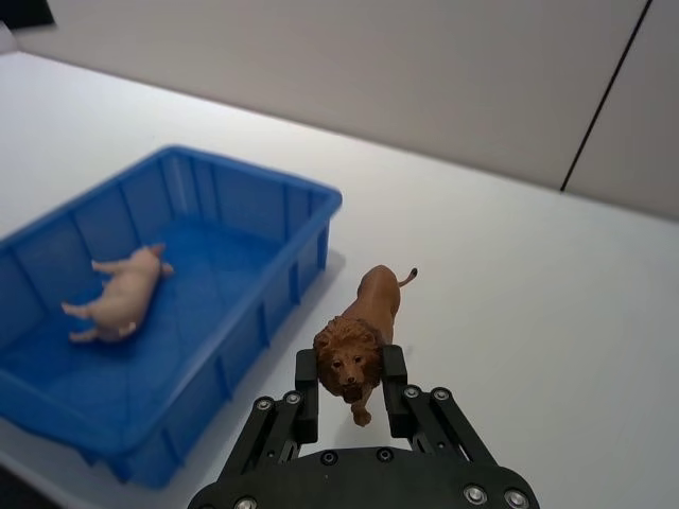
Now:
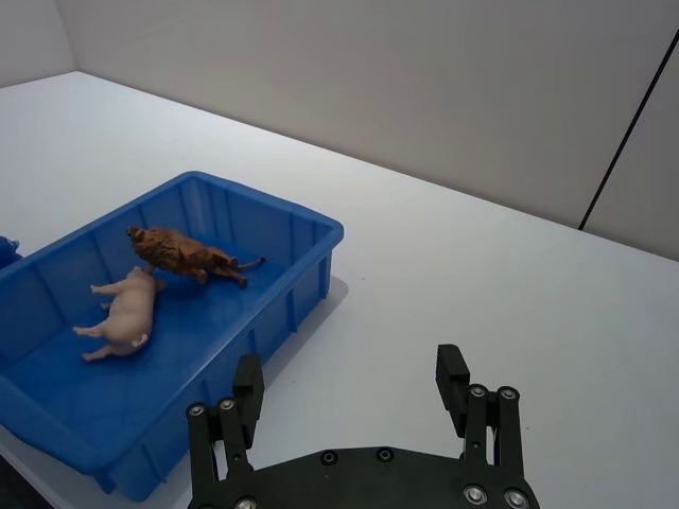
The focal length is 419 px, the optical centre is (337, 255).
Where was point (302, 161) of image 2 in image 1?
[281, 137]
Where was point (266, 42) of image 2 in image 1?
[235, 14]
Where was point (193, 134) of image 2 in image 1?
[162, 114]
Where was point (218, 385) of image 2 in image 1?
[230, 360]
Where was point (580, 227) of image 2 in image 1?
[562, 188]
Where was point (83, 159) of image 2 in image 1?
[43, 144]
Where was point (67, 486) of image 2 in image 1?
[74, 481]
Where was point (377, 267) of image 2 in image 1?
[372, 237]
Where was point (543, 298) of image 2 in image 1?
[538, 257]
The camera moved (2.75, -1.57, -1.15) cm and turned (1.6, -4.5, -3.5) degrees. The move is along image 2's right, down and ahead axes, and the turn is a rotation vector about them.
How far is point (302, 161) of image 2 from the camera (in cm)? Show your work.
Match in image 1: (281, 137)
Lens distortion: small
Without the rotation = (281, 137) rotated by (-1.6, 4.5, 3.5) degrees = (321, 148)
Shift in x = 321 - 302 = 19 px
Pixels from centre = 321 - 337 = -16 px
Depth = (focal length * move right - pixels from centre * move ahead) / shift = (419 * 2.75 - (-16) * (-1.15)) / 19 = (1152.25 - 18.4) / 19 = 1133.85 / 19 = 59.7 cm
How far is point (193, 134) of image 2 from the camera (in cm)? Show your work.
Match in image 1: (162, 114)
Lens distortion: small
Without the rotation = (162, 114) rotated by (-1.6, 4.5, 3.5) degrees = (209, 122)
Shift in x = 209 - 193 = 16 px
Pixels from centre = 209 - 337 = -128 px
Depth = (focal length * move right - pixels from centre * move ahead) / shift = (419 * 2.75 - (-128) * (-1.15)) / 16 = (1152.25 - 147.2) / 16 = 1005.05 / 16 = 62.8 cm
